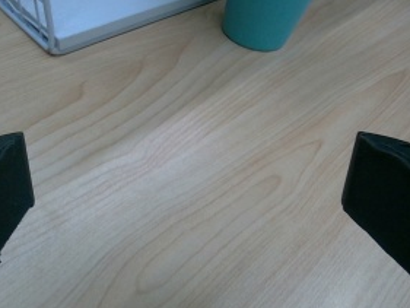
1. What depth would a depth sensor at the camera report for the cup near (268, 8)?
25.1 centimeters
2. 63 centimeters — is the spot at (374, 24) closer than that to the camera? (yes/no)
yes
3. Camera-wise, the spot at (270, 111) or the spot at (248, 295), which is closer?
the spot at (248, 295)
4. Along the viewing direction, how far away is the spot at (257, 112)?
23.0 centimeters
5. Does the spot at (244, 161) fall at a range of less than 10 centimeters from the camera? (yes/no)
no
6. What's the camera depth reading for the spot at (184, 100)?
22.1 centimeters
